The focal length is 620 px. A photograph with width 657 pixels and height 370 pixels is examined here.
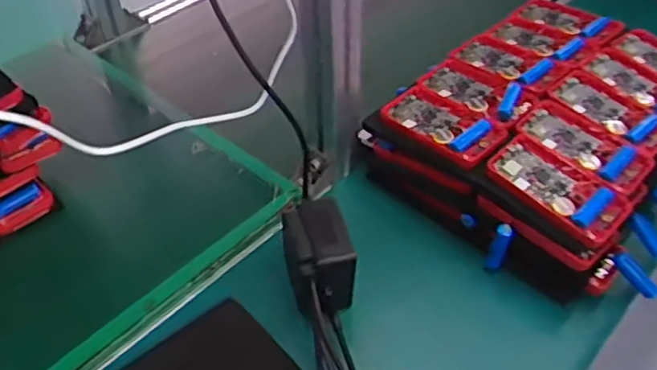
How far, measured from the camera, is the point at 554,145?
0.610 meters

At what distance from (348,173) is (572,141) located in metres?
0.238

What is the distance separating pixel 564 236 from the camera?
0.550m

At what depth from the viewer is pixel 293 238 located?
1.834 ft

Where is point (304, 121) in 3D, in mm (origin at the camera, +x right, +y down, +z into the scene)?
(-26, -69, 674)

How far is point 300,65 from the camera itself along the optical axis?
2.067 ft

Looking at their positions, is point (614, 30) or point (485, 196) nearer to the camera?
point (485, 196)

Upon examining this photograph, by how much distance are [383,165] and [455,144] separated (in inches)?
3.70

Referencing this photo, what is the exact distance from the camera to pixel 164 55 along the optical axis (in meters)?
0.909

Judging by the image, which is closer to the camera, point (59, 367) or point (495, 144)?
point (59, 367)

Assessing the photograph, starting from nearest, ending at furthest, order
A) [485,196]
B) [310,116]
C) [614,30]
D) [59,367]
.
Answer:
[59,367] → [485,196] → [310,116] → [614,30]

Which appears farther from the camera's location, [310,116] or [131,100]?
[131,100]

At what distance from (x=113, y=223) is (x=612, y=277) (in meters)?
0.598

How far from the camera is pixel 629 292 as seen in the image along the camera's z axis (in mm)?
582

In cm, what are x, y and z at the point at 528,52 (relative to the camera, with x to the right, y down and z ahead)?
(22.6, -15.0, 70.8)

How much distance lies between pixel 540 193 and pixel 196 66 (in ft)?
1.729

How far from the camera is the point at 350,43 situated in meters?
0.587

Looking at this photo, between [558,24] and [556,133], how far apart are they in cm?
22.8

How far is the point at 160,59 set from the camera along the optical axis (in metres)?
0.917

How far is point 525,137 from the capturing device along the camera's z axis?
0.613 m

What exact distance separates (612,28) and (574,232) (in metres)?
0.340

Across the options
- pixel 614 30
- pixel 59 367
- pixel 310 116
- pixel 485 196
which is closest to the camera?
pixel 59 367

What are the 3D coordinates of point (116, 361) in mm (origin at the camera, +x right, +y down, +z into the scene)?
(-185, 153, 543)
